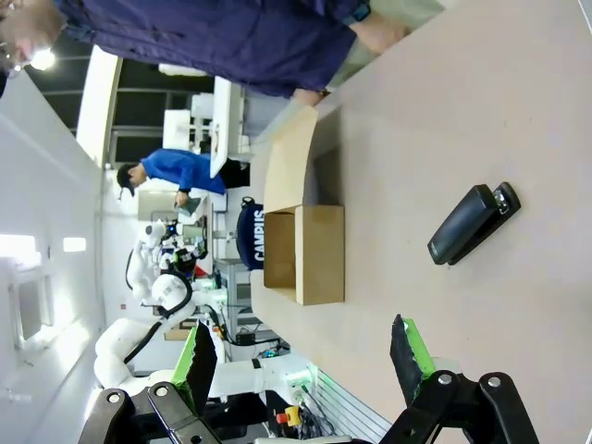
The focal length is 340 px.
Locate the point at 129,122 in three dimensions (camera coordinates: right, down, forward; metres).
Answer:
(-3.137, -2.026, 5.599)

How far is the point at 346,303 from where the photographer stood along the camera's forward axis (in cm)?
61.8

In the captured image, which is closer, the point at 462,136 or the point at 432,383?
the point at 432,383

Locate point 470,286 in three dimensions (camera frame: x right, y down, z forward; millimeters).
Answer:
(202, 65, 351)

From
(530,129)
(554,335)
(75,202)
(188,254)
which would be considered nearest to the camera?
(554,335)

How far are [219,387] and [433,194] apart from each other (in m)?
0.843

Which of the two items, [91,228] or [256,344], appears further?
[91,228]

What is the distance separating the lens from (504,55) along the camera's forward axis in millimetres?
282

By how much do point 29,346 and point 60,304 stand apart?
1.091 metres

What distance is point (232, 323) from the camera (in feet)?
8.017

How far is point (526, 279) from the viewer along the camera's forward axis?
0.913 feet

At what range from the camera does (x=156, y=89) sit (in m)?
5.836

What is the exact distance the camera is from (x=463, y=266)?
36.0 cm

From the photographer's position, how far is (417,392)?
0.098 m

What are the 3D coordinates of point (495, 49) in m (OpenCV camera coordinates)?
(0.224, -0.203, 0.292)

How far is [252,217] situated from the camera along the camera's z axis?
3.322ft

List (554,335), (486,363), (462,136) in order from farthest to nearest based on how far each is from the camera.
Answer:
(462,136)
(486,363)
(554,335)

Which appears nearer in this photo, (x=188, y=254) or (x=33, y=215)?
(x=188, y=254)

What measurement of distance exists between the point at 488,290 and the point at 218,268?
2.657 metres

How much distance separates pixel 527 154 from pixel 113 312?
6.544 metres

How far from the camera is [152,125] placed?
18.879 ft

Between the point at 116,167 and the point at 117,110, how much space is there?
3.685 ft

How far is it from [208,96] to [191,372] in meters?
5.572
